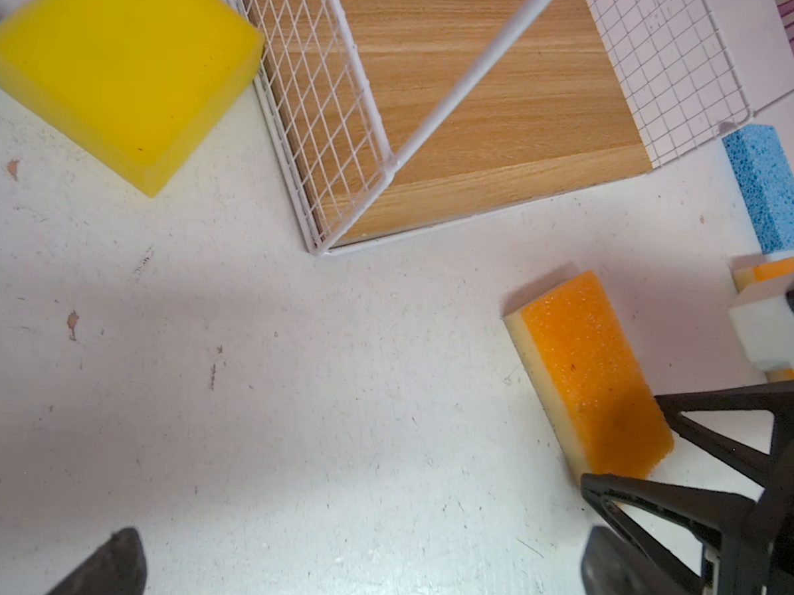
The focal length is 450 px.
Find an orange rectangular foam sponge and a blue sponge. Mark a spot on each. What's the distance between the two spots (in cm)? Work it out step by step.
Orange rectangular foam sponge: at (612, 432), depth ≈ 26.0 cm
Blue sponge: at (767, 186), depth ≈ 42.4 cm
Gap in the image plane ≈ 29.7 cm
Depth gap = 42.4 − 26.0 = 16.4 cm
Total distance = √(gap in the image plane² + depth gap²) = √(29.7² + 16.4²) = 33.9 cm
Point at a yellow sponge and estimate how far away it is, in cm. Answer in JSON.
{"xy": [129, 58], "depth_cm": 18.2}
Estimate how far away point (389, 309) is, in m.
0.24
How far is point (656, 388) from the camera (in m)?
0.32
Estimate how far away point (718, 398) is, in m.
0.26
